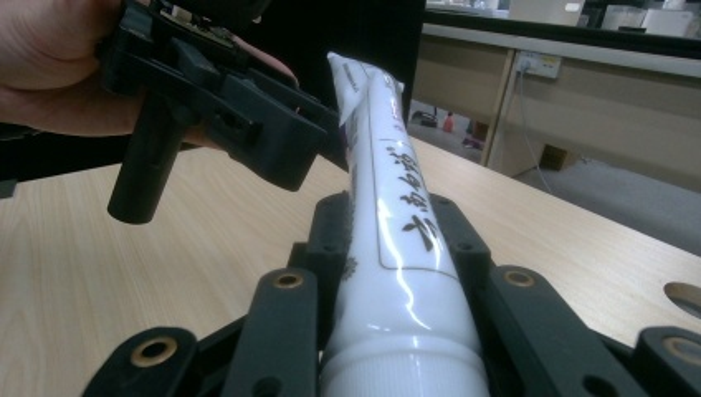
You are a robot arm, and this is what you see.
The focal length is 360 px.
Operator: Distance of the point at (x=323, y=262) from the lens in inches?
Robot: 2.9 inches
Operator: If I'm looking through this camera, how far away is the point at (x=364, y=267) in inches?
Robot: 2.8 inches
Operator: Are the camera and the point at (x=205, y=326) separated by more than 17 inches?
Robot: No
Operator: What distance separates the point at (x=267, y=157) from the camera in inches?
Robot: 4.5 inches
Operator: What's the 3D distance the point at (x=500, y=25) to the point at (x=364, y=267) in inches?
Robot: 48.9 inches
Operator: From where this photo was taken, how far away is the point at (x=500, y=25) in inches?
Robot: 42.9 inches
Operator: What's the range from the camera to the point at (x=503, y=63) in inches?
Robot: 62.8 inches
